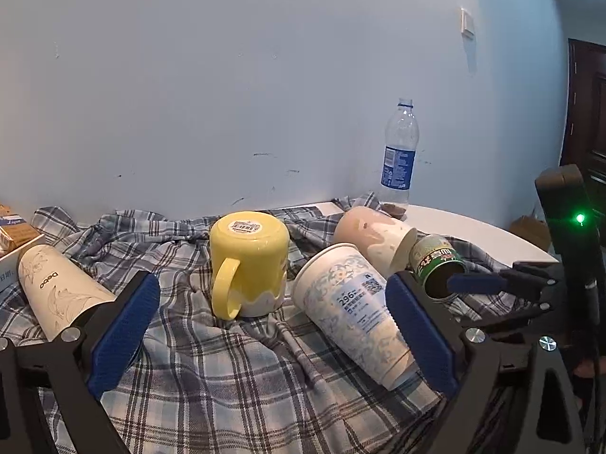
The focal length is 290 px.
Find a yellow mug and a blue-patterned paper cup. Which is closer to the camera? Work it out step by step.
Yellow mug: at (248, 242), depth ~ 27.0 cm
Blue-patterned paper cup: at (338, 286), depth ~ 23.0 cm
Comparison: 23.0 < 27.0
Answer: blue-patterned paper cup
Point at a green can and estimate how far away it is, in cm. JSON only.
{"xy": [435, 261], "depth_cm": 29.8}
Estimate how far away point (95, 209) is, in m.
0.42
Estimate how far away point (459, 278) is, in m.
0.21
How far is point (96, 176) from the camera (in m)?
0.41
